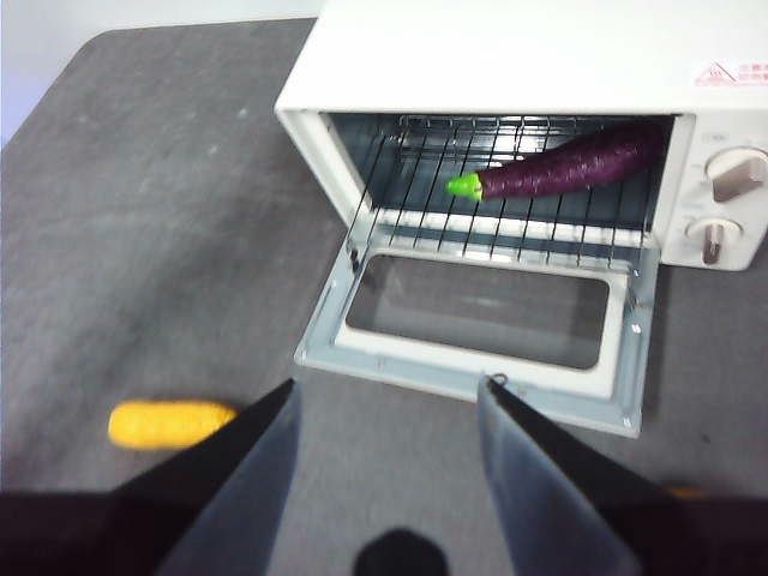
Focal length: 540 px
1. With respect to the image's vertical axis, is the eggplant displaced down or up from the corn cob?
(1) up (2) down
1
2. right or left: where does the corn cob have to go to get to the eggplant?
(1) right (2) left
1
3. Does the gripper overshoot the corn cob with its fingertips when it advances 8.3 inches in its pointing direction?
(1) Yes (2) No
2
